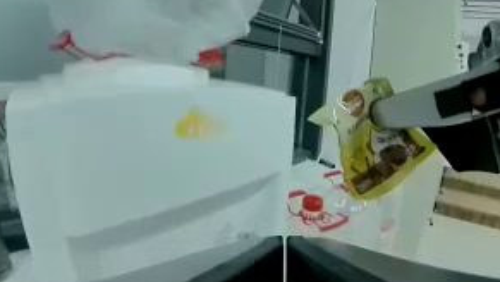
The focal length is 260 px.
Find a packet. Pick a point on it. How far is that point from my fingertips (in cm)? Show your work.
Where the fingertips would meet: at (300, 230), depth ≈ 11.0 cm
Packet: at (378, 159), depth ≈ 19.3 cm
Forward = object depth - fingertip depth = 19.3 - 11.0 = 8.3 cm
Right of the fingertips ≈ 6.7 cm
Down from the fingertips ≈ -1.6 cm
Distance = √(forward² + right² + down²) = √(8.3² + 6.7² + (-1.6)²) = 10.8 cm
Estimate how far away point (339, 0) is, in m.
1.492
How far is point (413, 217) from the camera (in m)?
1.291
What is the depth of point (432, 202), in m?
1.246
